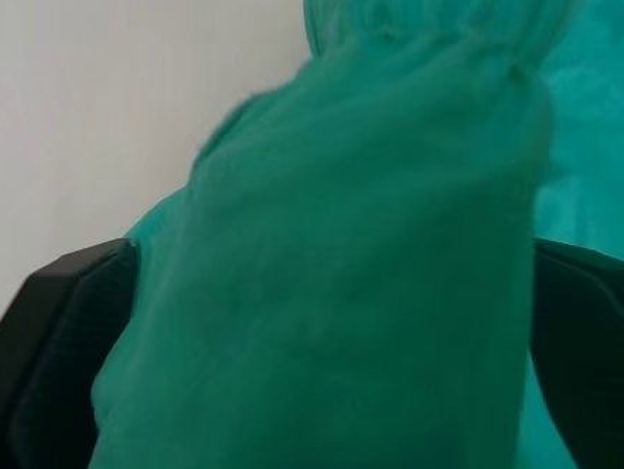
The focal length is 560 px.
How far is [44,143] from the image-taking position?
0.235 metres

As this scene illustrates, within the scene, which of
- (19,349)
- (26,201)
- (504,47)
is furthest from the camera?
(26,201)

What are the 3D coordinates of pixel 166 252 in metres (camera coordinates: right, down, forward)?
(-0.022, 0.003, 0.083)

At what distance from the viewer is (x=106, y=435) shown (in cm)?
6.8

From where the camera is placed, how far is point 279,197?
0.069m

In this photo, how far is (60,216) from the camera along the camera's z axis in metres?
0.221

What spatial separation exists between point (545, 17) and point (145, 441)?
0.288 feet

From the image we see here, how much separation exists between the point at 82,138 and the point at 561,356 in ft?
0.677

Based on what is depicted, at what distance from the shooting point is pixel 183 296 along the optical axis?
0.226ft

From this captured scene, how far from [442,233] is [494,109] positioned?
2.2 cm

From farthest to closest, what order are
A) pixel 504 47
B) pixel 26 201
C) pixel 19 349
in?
1. pixel 26 201
2. pixel 504 47
3. pixel 19 349

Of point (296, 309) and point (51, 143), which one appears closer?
point (296, 309)

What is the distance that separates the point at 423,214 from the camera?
6.9 centimetres

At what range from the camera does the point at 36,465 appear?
6.2cm

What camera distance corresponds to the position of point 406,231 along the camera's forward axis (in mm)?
68

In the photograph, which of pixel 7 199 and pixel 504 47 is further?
pixel 7 199

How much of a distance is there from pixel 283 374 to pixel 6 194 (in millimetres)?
217

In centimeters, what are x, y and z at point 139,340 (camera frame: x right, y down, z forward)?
(-2.3, 1.4, 7.2)

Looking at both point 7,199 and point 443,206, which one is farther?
point 7,199

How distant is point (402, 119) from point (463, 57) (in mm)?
17

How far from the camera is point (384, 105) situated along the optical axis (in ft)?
0.243

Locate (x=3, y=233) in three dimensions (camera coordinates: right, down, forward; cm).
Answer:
(-13.0, 0.0, 22.7)

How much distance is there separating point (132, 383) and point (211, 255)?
0.061 feet
